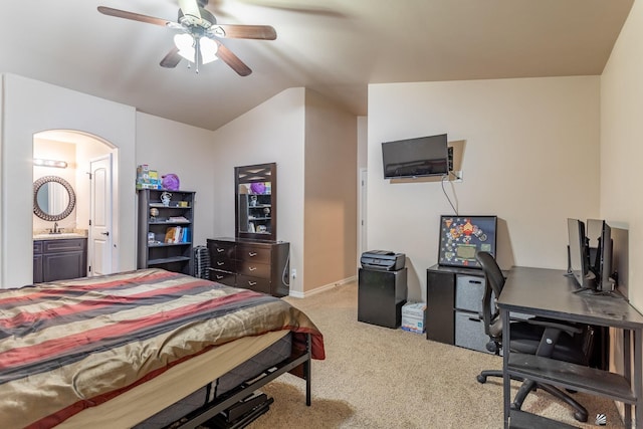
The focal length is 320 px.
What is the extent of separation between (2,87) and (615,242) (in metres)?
5.62

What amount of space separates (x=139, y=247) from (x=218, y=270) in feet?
3.76

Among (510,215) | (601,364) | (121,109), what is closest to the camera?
(601,364)

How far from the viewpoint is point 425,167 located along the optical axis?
340 centimetres

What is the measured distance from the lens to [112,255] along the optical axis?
175 inches

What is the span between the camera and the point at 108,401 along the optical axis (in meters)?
1.14

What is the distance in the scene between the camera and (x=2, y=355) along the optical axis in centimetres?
124

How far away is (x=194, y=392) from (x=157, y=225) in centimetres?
402

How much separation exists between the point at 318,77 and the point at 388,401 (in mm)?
3514

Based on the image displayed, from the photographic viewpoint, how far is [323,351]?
6.86 ft

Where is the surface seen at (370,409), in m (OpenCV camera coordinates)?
(0.30, 1.21, 2.01)

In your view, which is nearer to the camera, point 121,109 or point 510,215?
point 510,215

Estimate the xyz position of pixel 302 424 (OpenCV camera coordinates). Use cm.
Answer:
(-11, 121, 186)

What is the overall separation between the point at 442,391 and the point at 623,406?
3.23 ft

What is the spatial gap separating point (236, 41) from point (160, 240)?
314 cm

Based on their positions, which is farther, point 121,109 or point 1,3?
point 121,109

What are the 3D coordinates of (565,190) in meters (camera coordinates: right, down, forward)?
(2.22, -0.22, 2.94)

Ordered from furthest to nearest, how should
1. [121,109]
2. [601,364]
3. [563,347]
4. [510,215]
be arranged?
[121,109], [510,215], [601,364], [563,347]

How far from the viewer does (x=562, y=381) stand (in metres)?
1.65

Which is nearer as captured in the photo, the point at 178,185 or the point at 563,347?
the point at 563,347

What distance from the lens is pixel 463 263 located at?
3.18m

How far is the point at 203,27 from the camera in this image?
7.86 ft

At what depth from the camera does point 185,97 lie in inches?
173
